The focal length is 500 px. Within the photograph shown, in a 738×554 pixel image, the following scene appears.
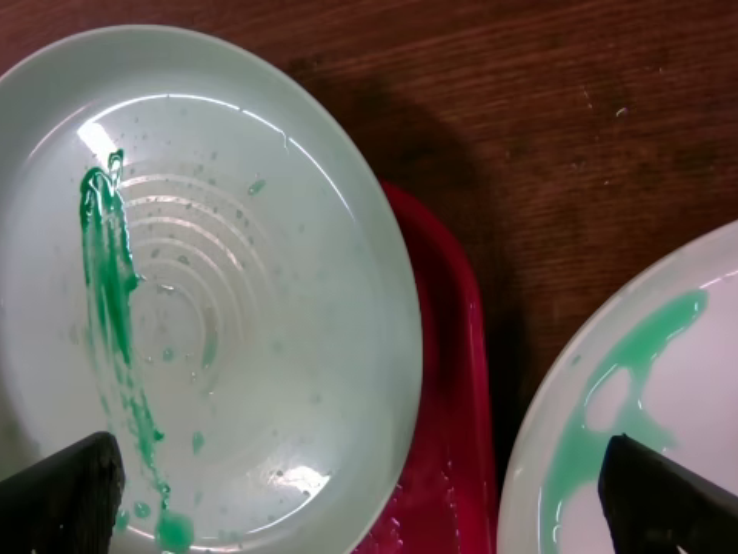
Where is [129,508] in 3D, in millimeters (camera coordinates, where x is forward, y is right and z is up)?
(178, -87, -84)

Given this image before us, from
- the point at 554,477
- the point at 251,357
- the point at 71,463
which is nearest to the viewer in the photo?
the point at 71,463

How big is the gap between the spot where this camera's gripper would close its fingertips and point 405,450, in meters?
0.04

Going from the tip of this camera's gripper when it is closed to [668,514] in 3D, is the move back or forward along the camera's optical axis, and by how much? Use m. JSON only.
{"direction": "back", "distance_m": 0.019}

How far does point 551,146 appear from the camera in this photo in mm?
152

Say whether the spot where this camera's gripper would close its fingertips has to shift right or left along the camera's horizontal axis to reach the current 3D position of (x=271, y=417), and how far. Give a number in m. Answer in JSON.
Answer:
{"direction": "left", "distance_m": 0.030}

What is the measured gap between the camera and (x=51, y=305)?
0.588 ft

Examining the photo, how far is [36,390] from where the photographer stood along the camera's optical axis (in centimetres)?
18.4

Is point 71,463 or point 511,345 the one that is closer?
point 71,463

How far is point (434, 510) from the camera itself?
0.504ft

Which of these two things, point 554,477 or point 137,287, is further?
point 137,287

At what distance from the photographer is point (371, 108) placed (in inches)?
6.59

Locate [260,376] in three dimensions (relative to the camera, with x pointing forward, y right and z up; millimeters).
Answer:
(160, -35, -32)

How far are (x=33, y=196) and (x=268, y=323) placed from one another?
0.326ft

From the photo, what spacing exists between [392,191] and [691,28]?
97 mm

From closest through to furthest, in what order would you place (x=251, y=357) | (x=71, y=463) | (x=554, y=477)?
1. (x=71, y=463)
2. (x=554, y=477)
3. (x=251, y=357)

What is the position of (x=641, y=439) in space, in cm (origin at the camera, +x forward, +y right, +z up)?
(13.5, 7.3, -4.4)

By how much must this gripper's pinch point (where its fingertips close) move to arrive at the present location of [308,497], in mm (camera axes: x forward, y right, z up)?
(63, -18, -36)

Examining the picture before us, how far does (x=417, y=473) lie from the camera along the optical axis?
15.5 centimetres

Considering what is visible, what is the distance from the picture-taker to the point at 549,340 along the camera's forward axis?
15.0 centimetres

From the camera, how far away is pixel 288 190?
15.0cm

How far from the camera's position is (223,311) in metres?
0.16

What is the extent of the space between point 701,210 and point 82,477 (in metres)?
0.16

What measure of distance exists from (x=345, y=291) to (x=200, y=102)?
0.07 metres

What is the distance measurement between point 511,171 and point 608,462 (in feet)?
0.30
